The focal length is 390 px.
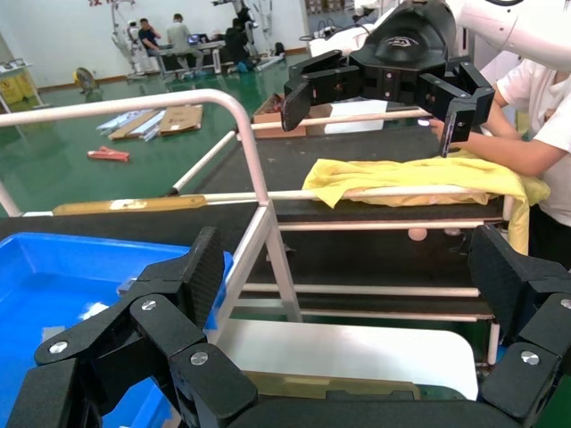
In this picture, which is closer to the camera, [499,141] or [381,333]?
[381,333]

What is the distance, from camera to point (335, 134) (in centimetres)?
173.5

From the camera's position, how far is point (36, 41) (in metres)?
6.81

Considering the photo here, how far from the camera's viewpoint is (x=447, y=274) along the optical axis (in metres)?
1.41

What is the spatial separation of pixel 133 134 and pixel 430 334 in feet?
15.86

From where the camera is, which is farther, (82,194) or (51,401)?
(82,194)

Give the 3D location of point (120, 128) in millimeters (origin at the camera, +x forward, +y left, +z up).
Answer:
(5114, 2060, 1075)

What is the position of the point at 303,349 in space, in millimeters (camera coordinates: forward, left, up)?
(758, -37, -266)

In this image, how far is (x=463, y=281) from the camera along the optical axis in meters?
1.36

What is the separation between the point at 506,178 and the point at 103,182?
375.8 cm

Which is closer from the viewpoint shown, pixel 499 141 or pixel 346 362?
pixel 346 362

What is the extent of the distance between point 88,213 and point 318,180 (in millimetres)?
650

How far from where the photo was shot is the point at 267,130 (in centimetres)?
184.1

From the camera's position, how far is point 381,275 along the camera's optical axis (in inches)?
58.55

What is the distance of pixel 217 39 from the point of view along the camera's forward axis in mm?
6788

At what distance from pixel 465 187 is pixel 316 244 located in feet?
2.48

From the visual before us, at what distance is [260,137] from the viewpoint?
73.62 inches

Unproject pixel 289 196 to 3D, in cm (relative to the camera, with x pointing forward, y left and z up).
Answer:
(119.6, -1.5, 5.3)

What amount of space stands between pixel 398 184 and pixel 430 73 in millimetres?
863

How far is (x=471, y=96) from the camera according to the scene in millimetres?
240

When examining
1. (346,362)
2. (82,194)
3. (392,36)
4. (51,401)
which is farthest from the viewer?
(82,194)

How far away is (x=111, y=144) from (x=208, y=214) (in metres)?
4.49

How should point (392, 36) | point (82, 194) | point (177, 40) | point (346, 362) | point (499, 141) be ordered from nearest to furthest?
point (392, 36) < point (346, 362) < point (499, 141) < point (82, 194) < point (177, 40)
